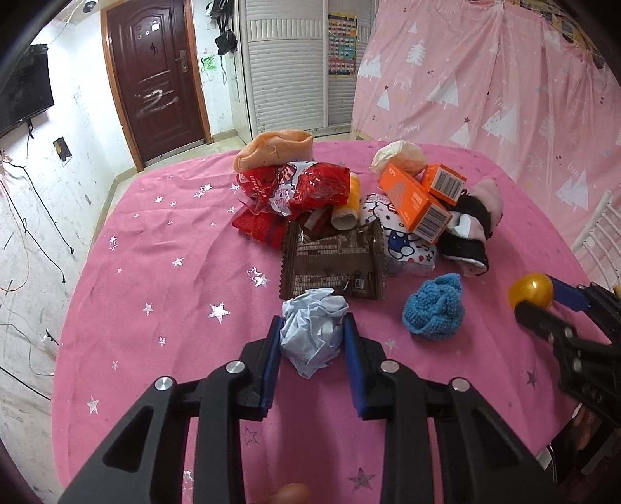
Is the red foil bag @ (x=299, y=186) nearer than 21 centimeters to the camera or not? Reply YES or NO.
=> YES
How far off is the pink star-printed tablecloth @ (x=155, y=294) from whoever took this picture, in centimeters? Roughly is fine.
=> Roughly 14 centimeters
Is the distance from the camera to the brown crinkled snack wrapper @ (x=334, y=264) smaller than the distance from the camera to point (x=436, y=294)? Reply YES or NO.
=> NO
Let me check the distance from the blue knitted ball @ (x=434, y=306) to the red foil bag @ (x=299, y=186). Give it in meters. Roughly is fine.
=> Roughly 0.10 meters
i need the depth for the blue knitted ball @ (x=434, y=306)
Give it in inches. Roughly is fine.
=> Roughly 4 inches
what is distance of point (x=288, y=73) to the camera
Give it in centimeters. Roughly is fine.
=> Roughly 151 centimeters
